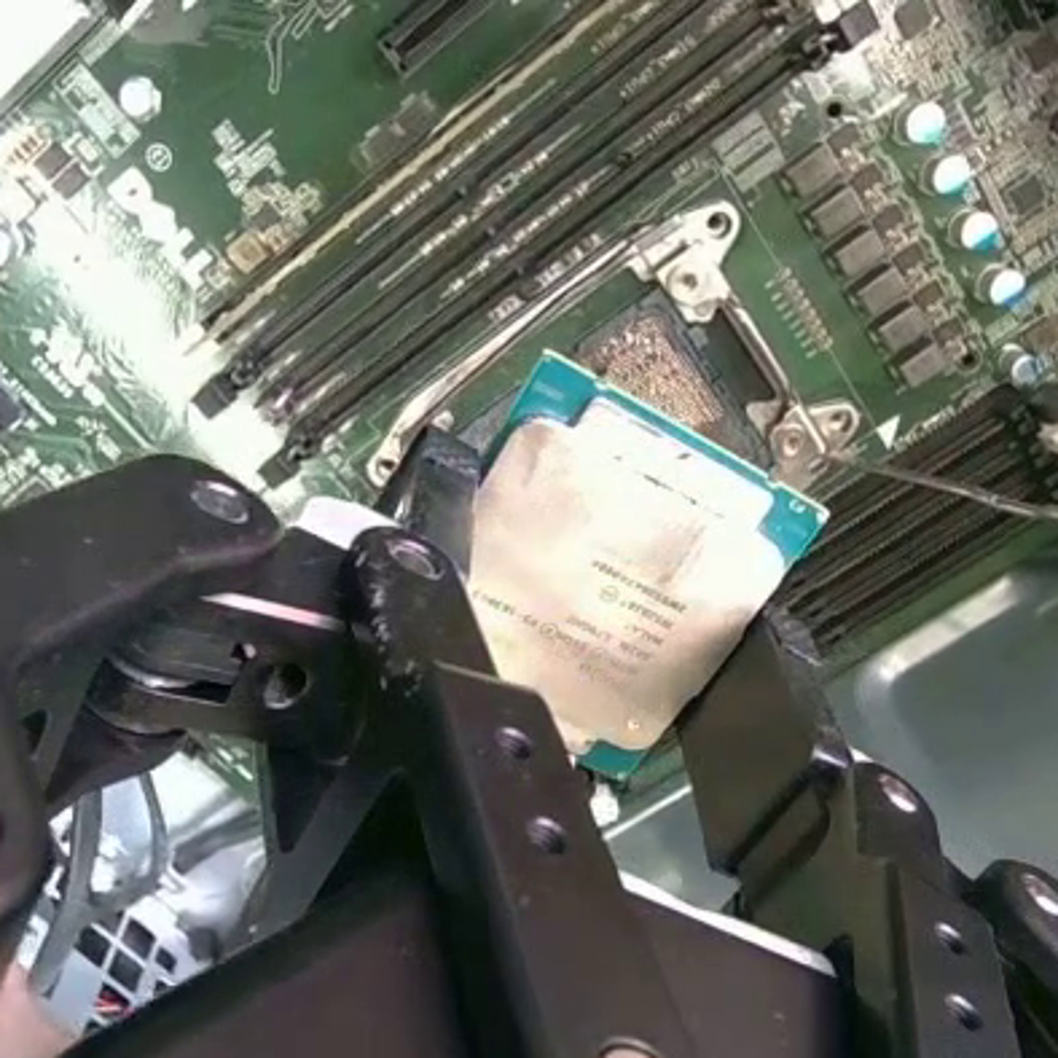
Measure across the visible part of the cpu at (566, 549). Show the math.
True span ≈ 4.3 cm
Edges: (477, 495), (731, 650)
Span in pixels = √((731 − 477)² + (650 − 495)²) = 298 px
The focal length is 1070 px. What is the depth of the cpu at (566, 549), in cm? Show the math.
Depth = focal length × true span / span in pixels = 1070 × 4.3 / 298 = 15.4 cm
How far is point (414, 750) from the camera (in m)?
0.09
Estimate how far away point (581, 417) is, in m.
0.14
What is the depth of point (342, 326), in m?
0.24
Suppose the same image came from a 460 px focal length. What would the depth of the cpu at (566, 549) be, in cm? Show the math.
Depth = focal length × true span / span in pixels = 460 × 4.3 / 298 = 6.6 cm
